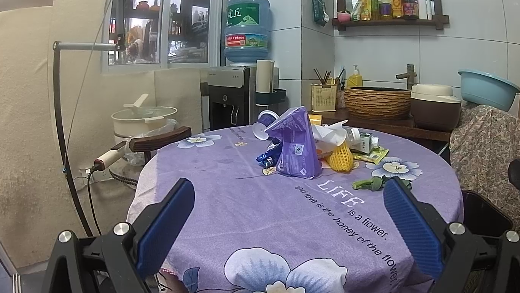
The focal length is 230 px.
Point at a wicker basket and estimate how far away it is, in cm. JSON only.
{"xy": [363, 102], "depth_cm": 105.0}
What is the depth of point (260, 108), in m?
1.218
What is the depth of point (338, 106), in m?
1.387
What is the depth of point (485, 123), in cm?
68.2
